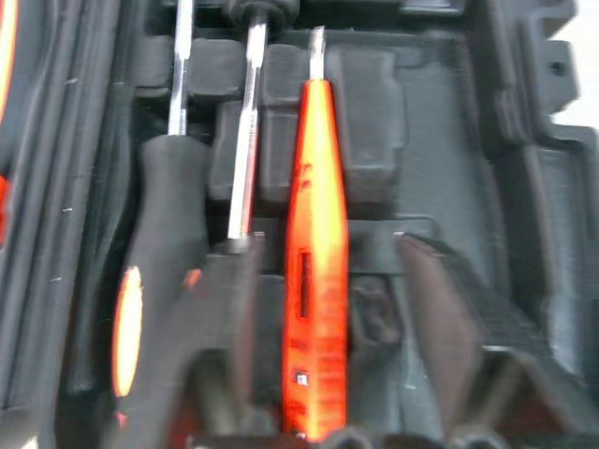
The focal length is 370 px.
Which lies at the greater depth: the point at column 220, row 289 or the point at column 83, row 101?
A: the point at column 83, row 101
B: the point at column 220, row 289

A: the point at column 83, row 101

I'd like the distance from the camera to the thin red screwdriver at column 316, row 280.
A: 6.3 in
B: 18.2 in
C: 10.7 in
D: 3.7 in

D: 3.7 in

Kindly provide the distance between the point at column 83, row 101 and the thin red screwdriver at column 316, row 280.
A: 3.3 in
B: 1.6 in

A: 3.3 in

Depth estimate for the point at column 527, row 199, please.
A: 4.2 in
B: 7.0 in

A: 4.2 in

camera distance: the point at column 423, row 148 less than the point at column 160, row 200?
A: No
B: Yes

A: No

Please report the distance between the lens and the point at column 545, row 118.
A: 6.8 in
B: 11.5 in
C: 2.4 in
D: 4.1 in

D: 4.1 in

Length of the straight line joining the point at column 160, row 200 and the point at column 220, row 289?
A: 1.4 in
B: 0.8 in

A: 1.4 in

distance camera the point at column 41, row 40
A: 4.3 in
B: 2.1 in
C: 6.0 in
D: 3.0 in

A: 4.3 in

